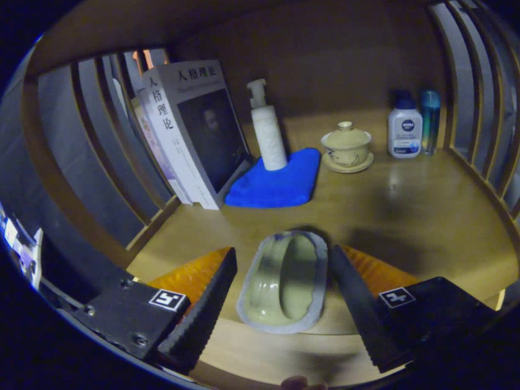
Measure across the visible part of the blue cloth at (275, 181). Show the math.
Physical size ~ 14.2 cm
Edge pixels: (228, 191), (316, 173)
Apparent size = sqrt((316 - 228)**2 + (191 - 173)**2) = 90 px
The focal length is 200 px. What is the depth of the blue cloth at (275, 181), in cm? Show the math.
Depth = focal length * physical size / apparent size = 200 * 14.2 / 90 = 31.6 cm
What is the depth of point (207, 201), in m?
0.296
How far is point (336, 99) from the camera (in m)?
0.315
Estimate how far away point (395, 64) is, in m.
0.247
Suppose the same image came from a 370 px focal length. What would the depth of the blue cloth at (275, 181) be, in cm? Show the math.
Depth = focal length * physical size / apparent size = 370 * 14.2 / 90 = 58.4 cm
